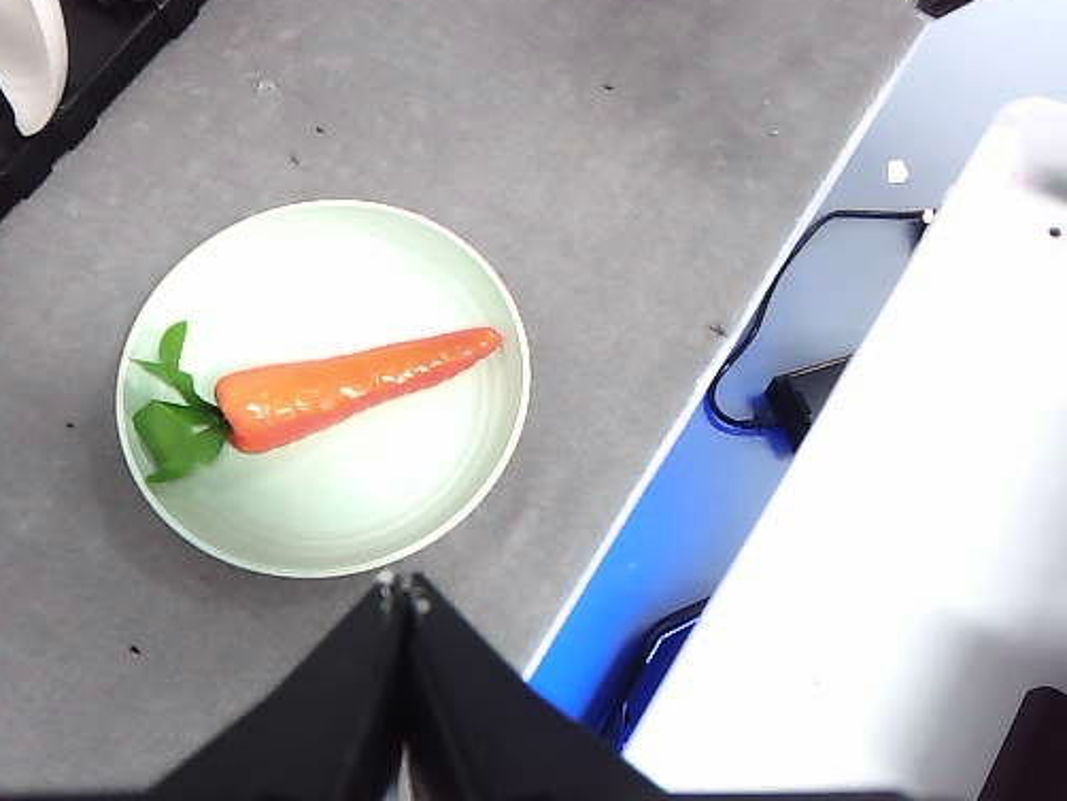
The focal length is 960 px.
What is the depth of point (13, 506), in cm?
47.8
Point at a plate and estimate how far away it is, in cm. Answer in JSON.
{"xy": [317, 277], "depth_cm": 50.3}
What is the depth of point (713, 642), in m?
0.41
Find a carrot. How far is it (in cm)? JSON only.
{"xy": [275, 404], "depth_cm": 45.1}
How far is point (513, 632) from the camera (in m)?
0.43
